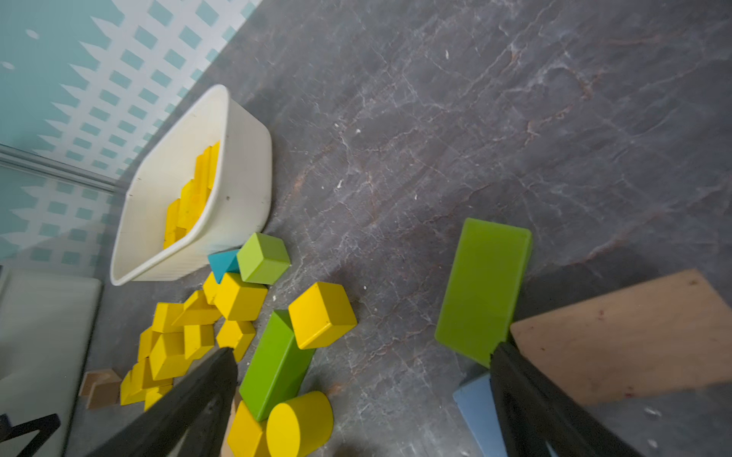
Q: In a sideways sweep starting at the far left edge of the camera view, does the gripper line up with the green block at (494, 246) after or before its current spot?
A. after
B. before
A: A. after
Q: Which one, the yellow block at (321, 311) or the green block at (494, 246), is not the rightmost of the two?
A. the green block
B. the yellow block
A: B. the yellow block
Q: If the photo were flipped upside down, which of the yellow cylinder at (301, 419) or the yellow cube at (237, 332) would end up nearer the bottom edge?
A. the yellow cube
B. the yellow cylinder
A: A. the yellow cube
